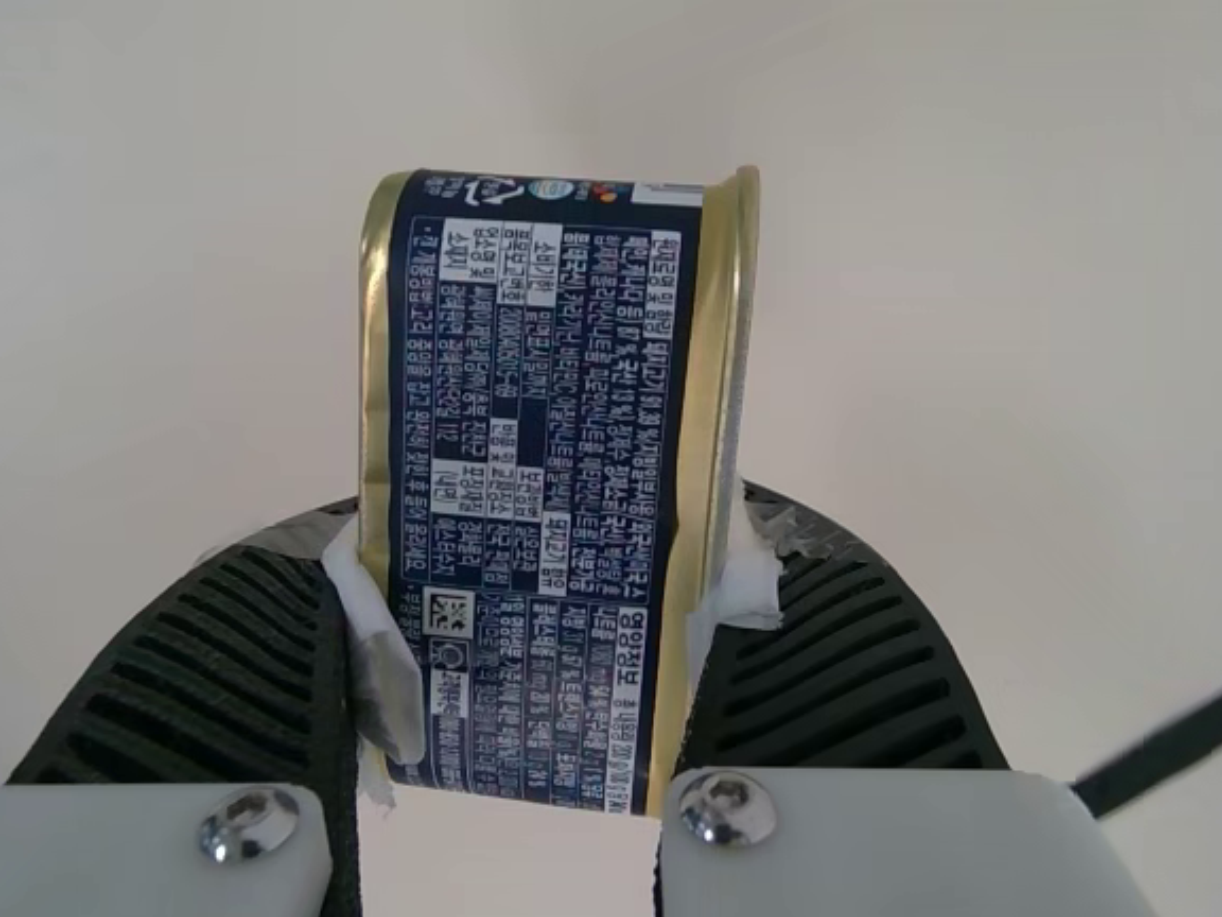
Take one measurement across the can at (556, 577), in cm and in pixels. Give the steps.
True size ≈ 7.6 cm
Edge pixels: (555, 802), (560, 178)
Size in the image = sqrt((560 - 555)^2 + (802 - 178)^2) = 624 px
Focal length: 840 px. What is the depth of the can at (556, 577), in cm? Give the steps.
Distance = focal length * true size / size in the image = 840 * 7.6 / 624 = 10.2 cm
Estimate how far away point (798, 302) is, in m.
0.296
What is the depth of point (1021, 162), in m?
0.298
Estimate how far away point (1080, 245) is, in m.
0.302
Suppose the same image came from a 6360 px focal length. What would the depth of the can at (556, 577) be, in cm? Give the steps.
Distance = focal length * true size / size in the image = 6360 * 7.6 / 624 = 77.5 cm
